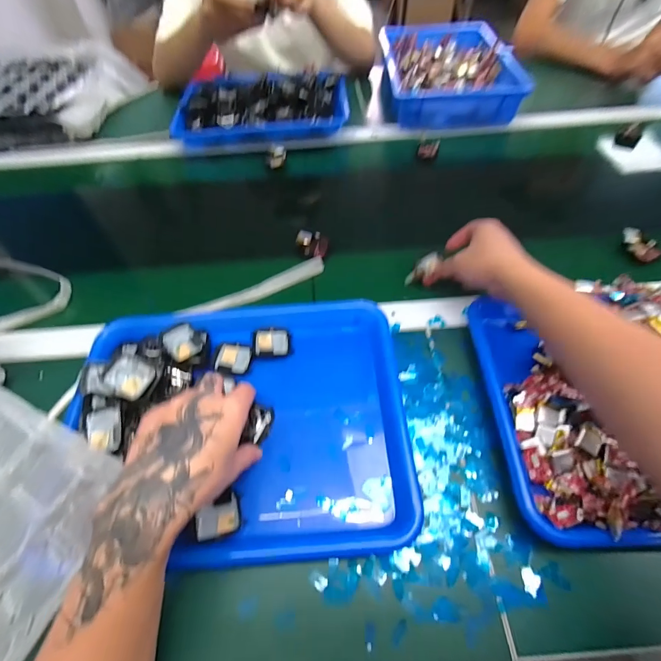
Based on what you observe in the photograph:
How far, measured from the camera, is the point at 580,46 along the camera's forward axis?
75.1 centimetres

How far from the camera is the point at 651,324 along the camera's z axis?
0.333m

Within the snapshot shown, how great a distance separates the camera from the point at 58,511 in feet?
0.932

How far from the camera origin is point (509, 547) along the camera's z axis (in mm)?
305

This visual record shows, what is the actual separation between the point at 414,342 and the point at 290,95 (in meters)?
0.559

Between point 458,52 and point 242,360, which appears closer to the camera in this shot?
point 242,360

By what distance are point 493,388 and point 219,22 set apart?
72.8 centimetres

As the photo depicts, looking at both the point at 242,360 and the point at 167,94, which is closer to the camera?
the point at 242,360

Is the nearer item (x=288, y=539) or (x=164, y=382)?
(x=288, y=539)

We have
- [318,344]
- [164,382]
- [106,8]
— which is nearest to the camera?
[164,382]

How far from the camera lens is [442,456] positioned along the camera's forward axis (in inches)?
13.57

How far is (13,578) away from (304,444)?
0.248 m

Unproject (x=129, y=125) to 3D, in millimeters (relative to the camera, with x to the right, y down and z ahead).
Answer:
(-425, -433, 747)

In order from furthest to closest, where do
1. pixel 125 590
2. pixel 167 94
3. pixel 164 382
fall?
pixel 167 94
pixel 164 382
pixel 125 590

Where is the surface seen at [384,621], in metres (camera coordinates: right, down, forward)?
(0.043, 0.232, 0.281)

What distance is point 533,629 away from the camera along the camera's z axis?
0.903ft

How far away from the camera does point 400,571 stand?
0.974 ft

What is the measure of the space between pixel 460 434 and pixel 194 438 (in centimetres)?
25.1

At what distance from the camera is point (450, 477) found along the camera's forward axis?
0.333 meters

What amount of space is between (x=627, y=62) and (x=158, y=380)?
1.028 meters

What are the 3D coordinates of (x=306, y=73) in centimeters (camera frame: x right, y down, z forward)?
(-5.4, -58.4, 80.1)

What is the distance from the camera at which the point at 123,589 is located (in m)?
0.210

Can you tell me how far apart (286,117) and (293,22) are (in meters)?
0.389
